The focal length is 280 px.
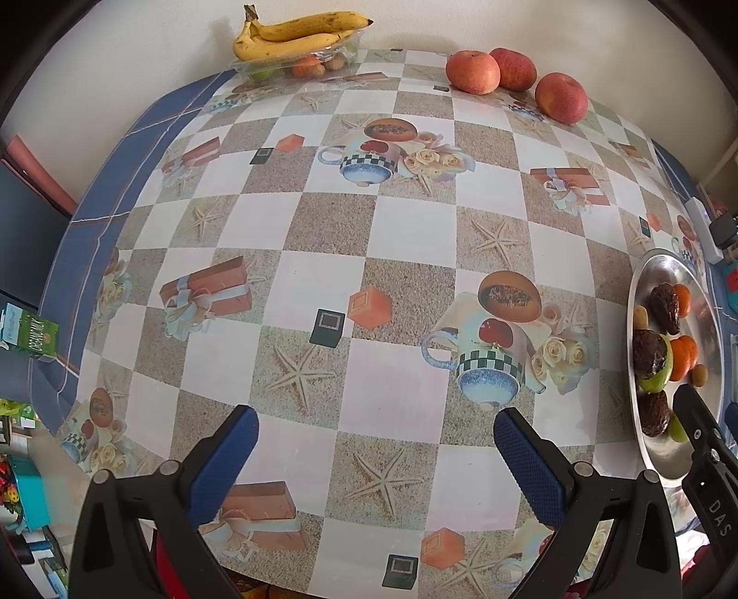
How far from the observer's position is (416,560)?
0.136 metres

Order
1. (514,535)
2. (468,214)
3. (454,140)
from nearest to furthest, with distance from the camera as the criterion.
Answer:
(514,535)
(468,214)
(454,140)

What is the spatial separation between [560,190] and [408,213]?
0.161 metres

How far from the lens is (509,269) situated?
0.192 m

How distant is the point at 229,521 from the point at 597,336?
31.3cm

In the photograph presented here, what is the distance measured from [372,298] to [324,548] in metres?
0.176

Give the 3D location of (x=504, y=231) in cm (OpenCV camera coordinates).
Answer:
(10.5, -7.4, 20.2)

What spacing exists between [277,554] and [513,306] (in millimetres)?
244

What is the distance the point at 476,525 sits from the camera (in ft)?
0.469

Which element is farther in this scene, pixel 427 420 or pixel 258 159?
pixel 258 159

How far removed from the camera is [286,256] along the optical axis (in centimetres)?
20.3

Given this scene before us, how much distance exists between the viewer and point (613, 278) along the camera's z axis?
187 millimetres

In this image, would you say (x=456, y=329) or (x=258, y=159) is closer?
(x=456, y=329)

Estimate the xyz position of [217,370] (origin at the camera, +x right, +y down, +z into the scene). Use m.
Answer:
(-0.113, 0.034, 0.182)

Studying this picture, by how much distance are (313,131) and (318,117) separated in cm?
2.8

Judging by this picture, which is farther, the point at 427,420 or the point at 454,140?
the point at 454,140

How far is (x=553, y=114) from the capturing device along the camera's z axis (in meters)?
0.235

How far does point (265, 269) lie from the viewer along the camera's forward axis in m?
0.200

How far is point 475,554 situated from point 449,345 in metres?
0.150

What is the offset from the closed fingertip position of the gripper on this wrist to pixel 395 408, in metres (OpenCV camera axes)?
(0.014, 0.018, 0.040)

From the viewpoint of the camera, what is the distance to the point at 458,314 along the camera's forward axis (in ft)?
0.607

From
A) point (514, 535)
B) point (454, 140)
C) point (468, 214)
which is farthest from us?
point (454, 140)

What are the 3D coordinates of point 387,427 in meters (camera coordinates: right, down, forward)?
(0.009, 0.064, 0.168)

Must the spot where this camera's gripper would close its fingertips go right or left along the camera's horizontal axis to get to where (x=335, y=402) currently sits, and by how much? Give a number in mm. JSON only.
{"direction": "left", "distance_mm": 24}

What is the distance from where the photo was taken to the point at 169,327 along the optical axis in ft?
0.628

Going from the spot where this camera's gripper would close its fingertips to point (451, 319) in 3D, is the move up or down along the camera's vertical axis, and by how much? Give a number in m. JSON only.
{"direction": "up", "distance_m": 0.038}

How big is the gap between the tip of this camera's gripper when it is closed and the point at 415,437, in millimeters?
57
